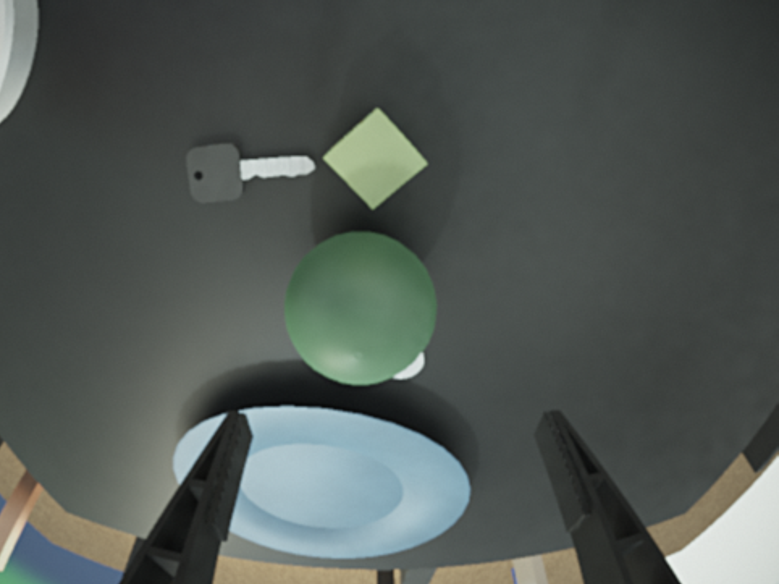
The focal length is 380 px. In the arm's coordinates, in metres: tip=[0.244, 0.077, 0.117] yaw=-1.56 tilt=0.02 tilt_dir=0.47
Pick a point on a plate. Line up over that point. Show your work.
Plate: at (336, 482)
Going straight down, the gripper lands at: (395, 375)
Gap right in the picture ~ -0.031 m
Gap up in the picture ~ -0.140 m
Picture right, in the arm's axes = (cos(yaw), sin(yaw)) = (cos(-1.56), sin(-1.56)) = (0.011, -1.000)
Picture up, in the arm's axes = (-sin(yaw), cos(yaw)) = (1.000, 0.011)
Move = gap right * picture right + gap up * picture up = -0.031 * (0.011, -1.000) + (-0.140) * (1.000, 0.011) = (-0.140, 0.029) m
New position = tip + move = (0.244, 0.077) + (-0.140, 0.029) = (0.104, 0.106) m
Length of the move = sqrt((-0.140)**2 + 0.029**2) = 0.143 m
Lined up before moving (within 0.02 m)? 0.143 >= 0.02, so no
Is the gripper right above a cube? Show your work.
Cube: at (375, 159)
Going straight down, the gripper lands at: (395, 375)
Gap right in the picture ~ -0.007 m
Gap up in the picture ~ 0.070 m
Picture right, in the arm's axes = (cos(yaw), sin(yaw)) = (cos(-1.56), sin(-1.56)) = (0.011, -1.000)
Picture up, in the arm's axes = (-sin(yaw), cos(yaw)) = (1.000, 0.011)
Move = gap right * picture right + gap up * picture up = -0.007 * (0.011, -1.000) + 0.070 * (1.000, 0.011) = (0.070, 0.008) m
New position = tip + move = (0.244, 0.077) + (0.070, 0.008) = (0.314, 0.085) m
Length of the move = sqrt(0.070**2 + 0.008**2) = 0.070 m
Lined up (within 0.02 m)? 0.070 >= 0.02, so no
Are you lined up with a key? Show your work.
Key: at (233, 170)
Going straight down, the gripper lands at: (395, 375)
Gap right in the picture ~ -0.063 m
Gap up in the picture ~ 0.064 m
Picture right, in the arm's axes = (cos(yaw), sin(yaw)) = (cos(-1.56), sin(-1.56)) = (0.011, -1.000)
Picture up, in the arm's axes = (-sin(yaw), cos(yaw)) = (1.000, 0.011)
Move = gap right * picture right + gap up * picture up = -0.063 * (0.011, -1.000) + 0.064 * (1.000, 0.011) = (0.063, 0.064) m
New position = tip + move = (0.244, 0.077) + (0.063, 0.064) = (0.307, 0.141) m
Length of the move = sqrt(0.063**2 + 0.064**2) = 0.090 m
Lined up (within 0.02 m)? 0.090 >= 0.02, so no
